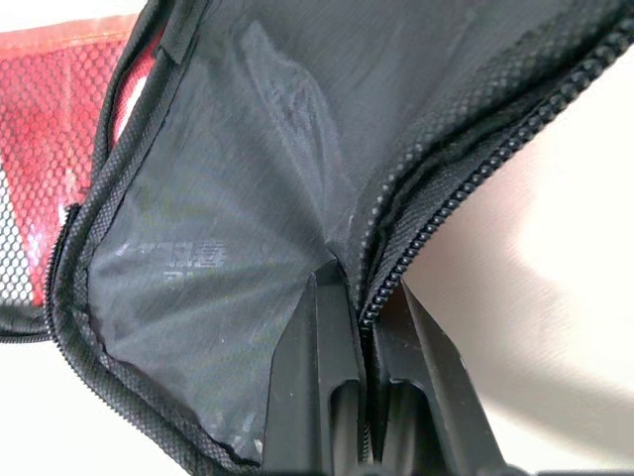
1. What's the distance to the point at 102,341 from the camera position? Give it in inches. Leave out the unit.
5.0
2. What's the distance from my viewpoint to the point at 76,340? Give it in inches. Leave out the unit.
5.0
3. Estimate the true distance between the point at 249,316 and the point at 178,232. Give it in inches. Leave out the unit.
1.4
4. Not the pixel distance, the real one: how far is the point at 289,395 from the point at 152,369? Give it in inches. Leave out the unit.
3.0
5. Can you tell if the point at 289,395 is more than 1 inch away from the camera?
Yes
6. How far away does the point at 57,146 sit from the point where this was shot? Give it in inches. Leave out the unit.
5.7
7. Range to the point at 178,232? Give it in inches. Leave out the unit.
4.7
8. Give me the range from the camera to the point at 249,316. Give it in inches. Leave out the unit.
4.3
